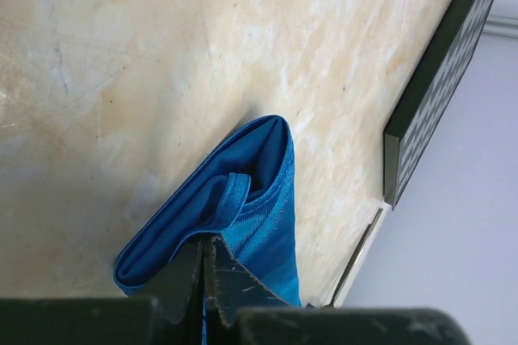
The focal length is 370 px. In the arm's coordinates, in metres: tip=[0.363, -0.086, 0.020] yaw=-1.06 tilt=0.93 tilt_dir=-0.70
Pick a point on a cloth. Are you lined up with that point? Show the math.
Cloth: at (232, 200)
Spot straight below the gripper: (189, 227)
Gap right in the picture: about 0.008 m
Gap up in the picture: about 0.016 m
Picture right, in the arm's axes = (cos(yaw), sin(yaw)) = (cos(-1.06), sin(-1.06)) = (0.489, -0.872)
Picture up, in the arm's axes = (-sin(yaw), cos(yaw)) = (0.872, 0.489)
Move = gap right * picture right + gap up * picture up = 0.008 * (0.489, -0.872) + 0.016 * (0.872, 0.489) = (0.018, 0.001) m
New position = tip + move = (0.363, -0.086) + (0.018, 0.001) = (0.381, -0.085) m
Distance to move = sqrt(0.018^2 + 0.001^2) = 0.018 m
Lined up (within 0.02 m)? 0.018 < 0.02, so yes
